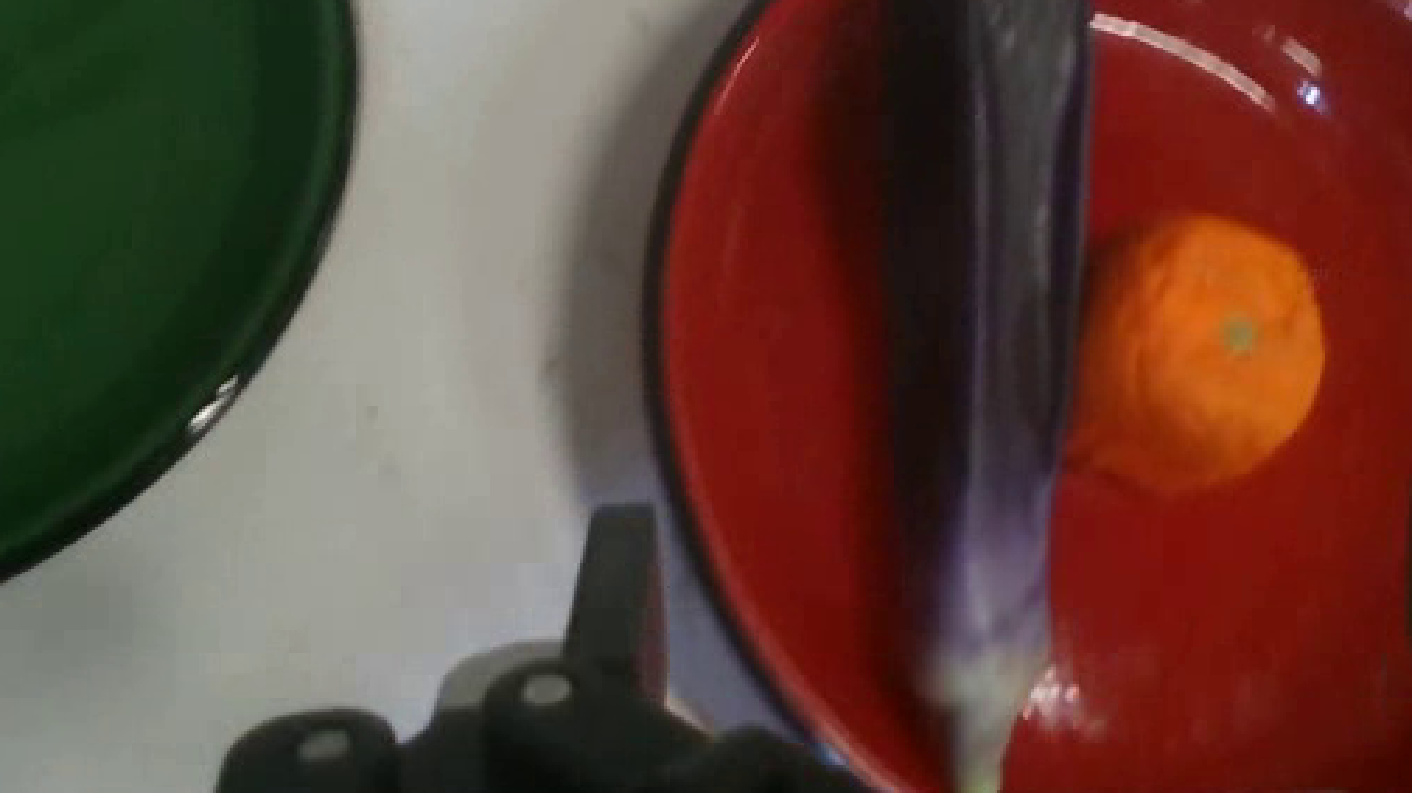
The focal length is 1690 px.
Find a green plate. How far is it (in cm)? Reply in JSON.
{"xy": [46, 135], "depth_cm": 35.8}
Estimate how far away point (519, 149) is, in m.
0.394
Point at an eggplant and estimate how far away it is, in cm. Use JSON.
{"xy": [993, 281], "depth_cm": 36.4}
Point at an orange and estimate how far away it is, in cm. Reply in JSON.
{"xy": [1194, 348], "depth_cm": 37.3}
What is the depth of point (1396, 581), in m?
0.418
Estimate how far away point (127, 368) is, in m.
0.348
